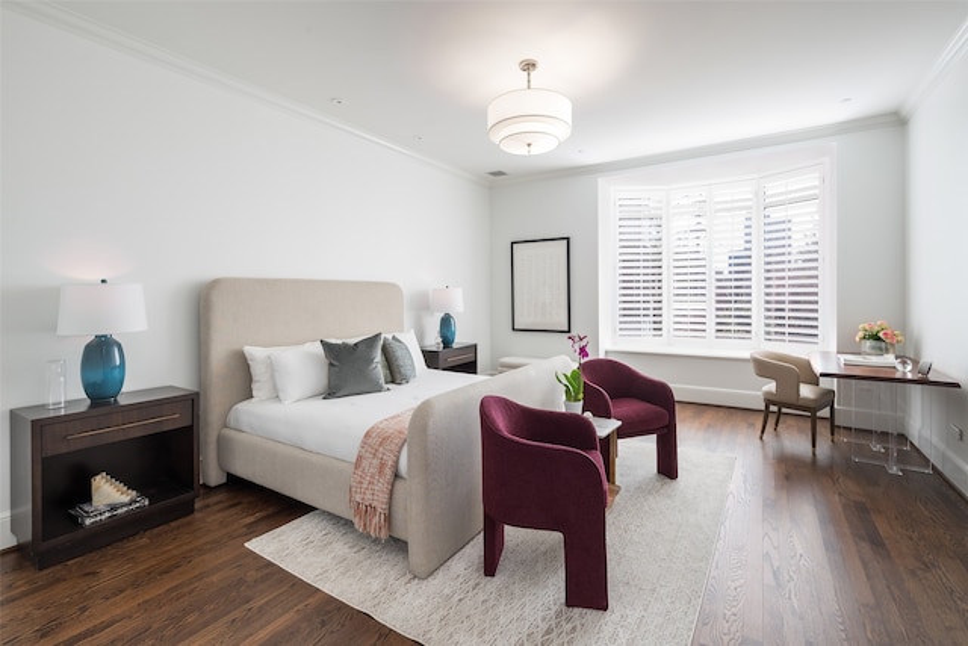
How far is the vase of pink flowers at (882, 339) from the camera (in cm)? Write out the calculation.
Edge pixels: (855, 337), (904, 338)
Real size ≈ 39.4 cm
Apparent size = √((904 - 855)² + (338 - 337)²) = 49 px
Focal length ≈ 460 px
Depth = focal length · real size / apparent size = 460 · 39.4 / 49 = 369.9 cm
